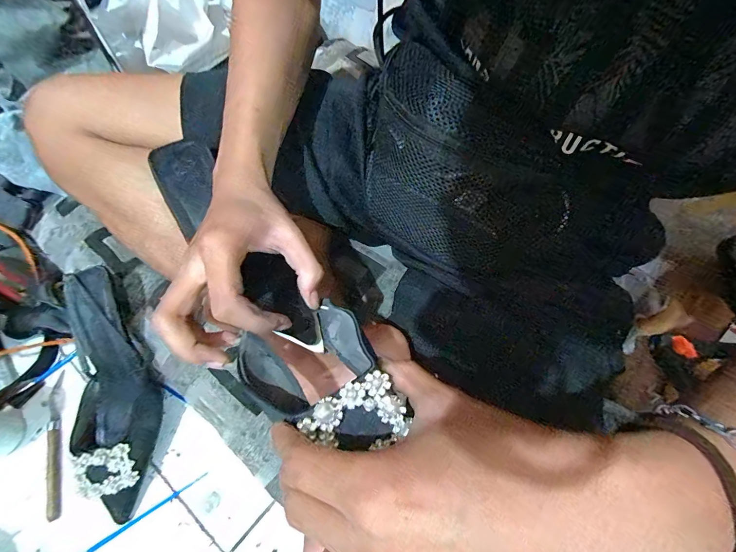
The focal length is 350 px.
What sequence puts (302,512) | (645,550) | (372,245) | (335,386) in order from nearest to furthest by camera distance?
(645,550)
(302,512)
(335,386)
(372,245)

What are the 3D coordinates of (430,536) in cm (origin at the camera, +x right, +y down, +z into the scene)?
(2.1, 8.8, 11.8)

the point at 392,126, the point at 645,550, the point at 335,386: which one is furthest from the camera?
the point at 392,126

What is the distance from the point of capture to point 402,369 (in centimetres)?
19.9

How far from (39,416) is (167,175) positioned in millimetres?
322

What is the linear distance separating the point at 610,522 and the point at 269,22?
40.7cm

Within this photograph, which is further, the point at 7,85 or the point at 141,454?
the point at 7,85

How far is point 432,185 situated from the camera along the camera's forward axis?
1.158ft

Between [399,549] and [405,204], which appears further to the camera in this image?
[405,204]

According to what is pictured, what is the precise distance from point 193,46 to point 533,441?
0.699m

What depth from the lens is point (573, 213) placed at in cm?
29.6

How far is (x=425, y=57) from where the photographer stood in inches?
12.89

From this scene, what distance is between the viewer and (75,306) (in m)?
0.374

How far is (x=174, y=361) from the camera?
0.378m

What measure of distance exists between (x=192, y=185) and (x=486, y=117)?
27.5cm

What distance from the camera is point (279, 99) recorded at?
1.043ft

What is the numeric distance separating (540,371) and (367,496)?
0.213 metres

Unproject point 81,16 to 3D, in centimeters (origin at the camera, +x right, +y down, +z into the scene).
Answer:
(-36.4, -33.0, 44.5)

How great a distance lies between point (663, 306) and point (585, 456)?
416 mm

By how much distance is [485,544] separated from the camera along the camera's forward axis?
0.385ft

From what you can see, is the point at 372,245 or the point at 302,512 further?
the point at 372,245

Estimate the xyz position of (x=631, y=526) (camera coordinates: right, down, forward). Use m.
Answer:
(0.089, 0.085, 0.118)

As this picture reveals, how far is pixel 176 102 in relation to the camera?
15.96 inches
